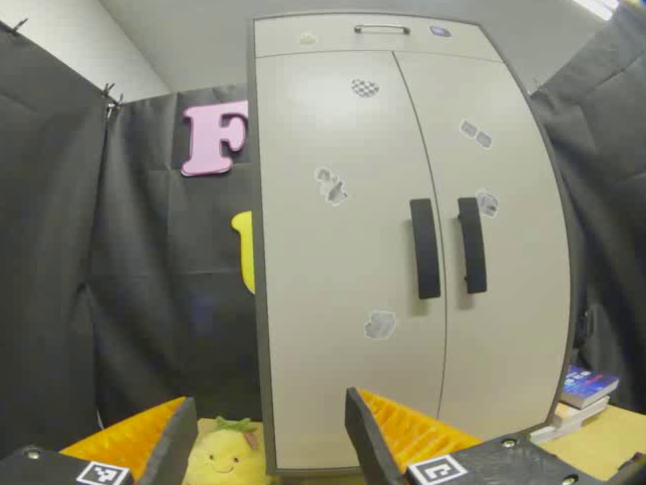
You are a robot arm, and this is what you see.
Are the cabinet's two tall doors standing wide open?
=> No, both tall doors are closed.
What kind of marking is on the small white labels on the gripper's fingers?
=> Black-and-white square marker patterns
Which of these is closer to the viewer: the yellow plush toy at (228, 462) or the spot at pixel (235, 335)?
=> The yellow plush toy at (228, 462), by the look of it.
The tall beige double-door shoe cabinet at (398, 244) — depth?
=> Around 468 millimetres.
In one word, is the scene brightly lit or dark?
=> Bright
